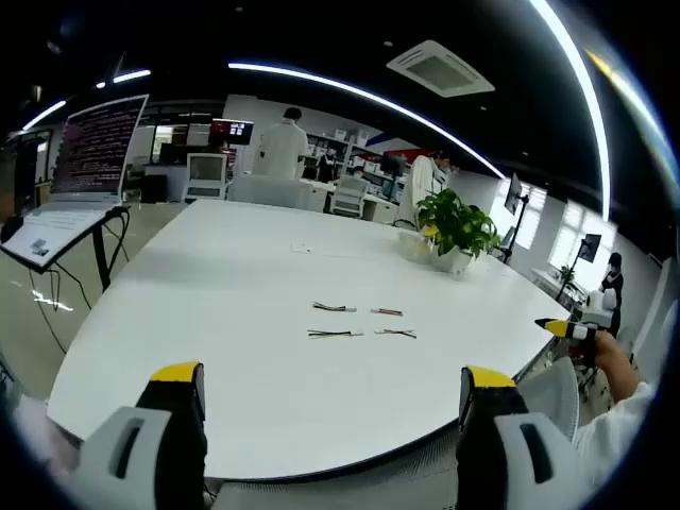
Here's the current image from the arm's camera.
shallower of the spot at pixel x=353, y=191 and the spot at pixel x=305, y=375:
The spot at pixel x=305, y=375
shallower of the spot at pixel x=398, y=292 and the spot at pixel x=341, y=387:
The spot at pixel x=341, y=387
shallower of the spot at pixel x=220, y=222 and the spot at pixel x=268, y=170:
The spot at pixel x=220, y=222
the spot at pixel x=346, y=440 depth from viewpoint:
8in
